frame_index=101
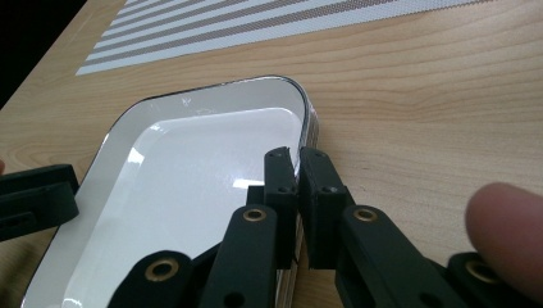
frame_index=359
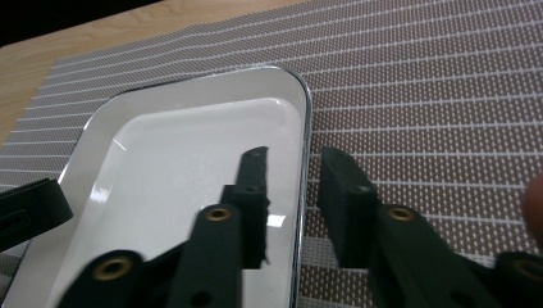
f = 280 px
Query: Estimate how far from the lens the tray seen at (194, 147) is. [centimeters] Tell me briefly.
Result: Roughly 16.3 centimeters from the viewpoint.
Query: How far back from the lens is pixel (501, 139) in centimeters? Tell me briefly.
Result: Approximately 10.6 centimeters.
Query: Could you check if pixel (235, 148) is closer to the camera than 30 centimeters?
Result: yes
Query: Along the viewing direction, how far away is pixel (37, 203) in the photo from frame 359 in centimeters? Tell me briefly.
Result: 12.3 centimeters or so.
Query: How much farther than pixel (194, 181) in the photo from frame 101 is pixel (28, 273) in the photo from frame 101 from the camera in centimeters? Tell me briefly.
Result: Looks like 4.1 centimeters.
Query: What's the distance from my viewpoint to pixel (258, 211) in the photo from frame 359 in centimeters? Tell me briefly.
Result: About 7.4 centimeters from the camera.
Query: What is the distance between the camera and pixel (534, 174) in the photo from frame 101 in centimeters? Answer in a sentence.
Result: It's about 10.4 centimeters away.
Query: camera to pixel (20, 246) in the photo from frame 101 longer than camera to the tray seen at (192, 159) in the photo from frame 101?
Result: yes
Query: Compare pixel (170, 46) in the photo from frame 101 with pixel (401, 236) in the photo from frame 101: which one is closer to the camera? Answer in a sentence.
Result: Pixel (401, 236) in the photo from frame 101 is the nearer one.
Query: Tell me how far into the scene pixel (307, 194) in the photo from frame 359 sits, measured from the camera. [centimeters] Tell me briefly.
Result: Roughly 12.5 centimeters from the viewpoint.
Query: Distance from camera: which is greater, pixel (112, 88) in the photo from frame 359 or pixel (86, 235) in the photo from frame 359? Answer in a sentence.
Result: The farther one is pixel (112, 88) in the photo from frame 359.
